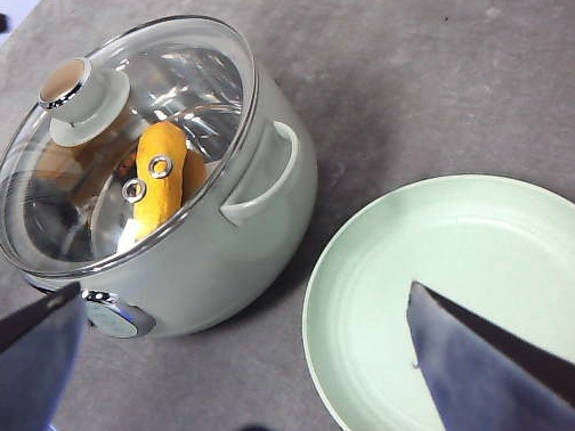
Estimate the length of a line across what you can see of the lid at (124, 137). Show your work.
Actual span ≈ 22.9 cm
Edges: (34, 274), (204, 18)
Span in the image = sqrt((204 - 34)^2 + (274 - 18)^2) = 307 px
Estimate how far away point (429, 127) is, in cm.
43.1
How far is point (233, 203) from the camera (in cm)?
32.8
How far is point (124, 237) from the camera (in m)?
0.47
